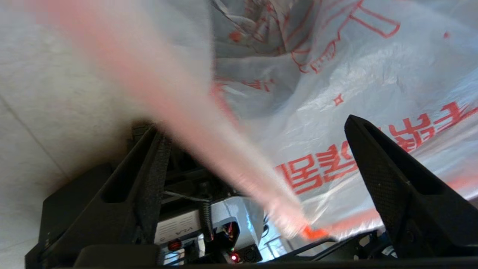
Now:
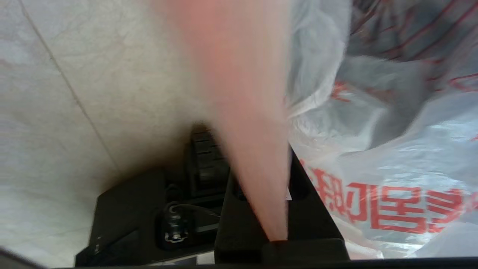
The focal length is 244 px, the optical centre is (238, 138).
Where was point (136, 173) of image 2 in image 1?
[82, 174]
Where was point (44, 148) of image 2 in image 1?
out of view
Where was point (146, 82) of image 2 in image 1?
[80, 85]
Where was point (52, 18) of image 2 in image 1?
out of view
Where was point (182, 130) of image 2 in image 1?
[122, 128]
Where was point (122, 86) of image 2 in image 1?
[55, 91]
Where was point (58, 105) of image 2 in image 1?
out of view
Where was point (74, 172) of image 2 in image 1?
[13, 180]
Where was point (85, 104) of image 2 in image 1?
[18, 111]
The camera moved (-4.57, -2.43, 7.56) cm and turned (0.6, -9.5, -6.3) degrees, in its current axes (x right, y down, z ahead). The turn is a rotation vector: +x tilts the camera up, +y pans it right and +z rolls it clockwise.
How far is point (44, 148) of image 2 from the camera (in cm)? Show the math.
Same point in image 1: out of view, so can't triangulate
Depth ≈ 44.4 cm
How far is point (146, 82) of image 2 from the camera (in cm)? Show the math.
Same point in image 1: (80, 85)
Lens distortion: small
Without the rotation = (80, 85) rotated by (-0.6, 9.5, 6.3) degrees = (138, 79)
Shift in x = 138 - 146 = -8 px, too small to triangulate
Depth ≈ 40.1 cm
